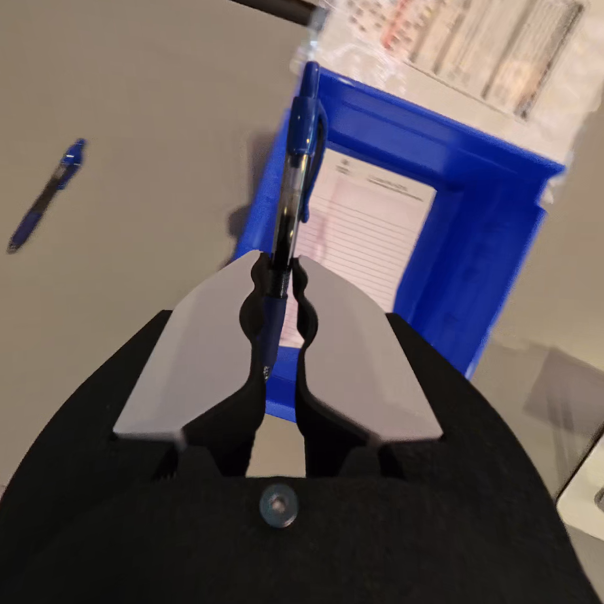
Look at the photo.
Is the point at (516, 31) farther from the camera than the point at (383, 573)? yes
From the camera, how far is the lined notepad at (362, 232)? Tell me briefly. Depth: 338mm.
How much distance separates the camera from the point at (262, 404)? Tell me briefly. 79mm from the camera.
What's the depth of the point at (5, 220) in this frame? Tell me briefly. 307mm from the camera.
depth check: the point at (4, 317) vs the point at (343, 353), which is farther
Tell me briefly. The point at (4, 317), by depth.
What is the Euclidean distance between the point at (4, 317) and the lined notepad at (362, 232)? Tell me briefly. They're about 400mm apart.
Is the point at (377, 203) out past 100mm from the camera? yes
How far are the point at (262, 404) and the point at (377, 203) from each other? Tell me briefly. roughly 298mm
